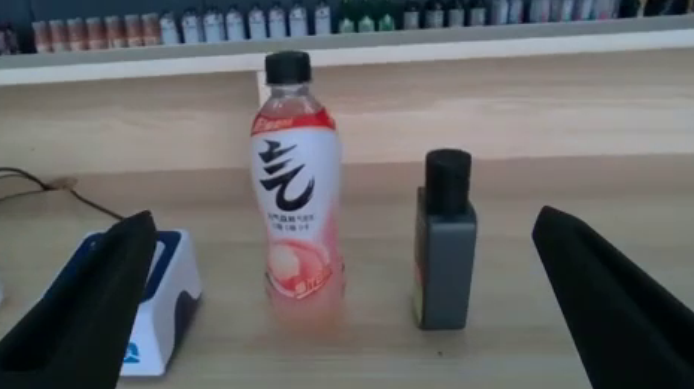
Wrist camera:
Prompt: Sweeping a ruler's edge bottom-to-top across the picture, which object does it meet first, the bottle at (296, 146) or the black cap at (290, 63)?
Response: the bottle

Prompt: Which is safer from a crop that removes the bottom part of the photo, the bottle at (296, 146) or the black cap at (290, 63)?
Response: the black cap

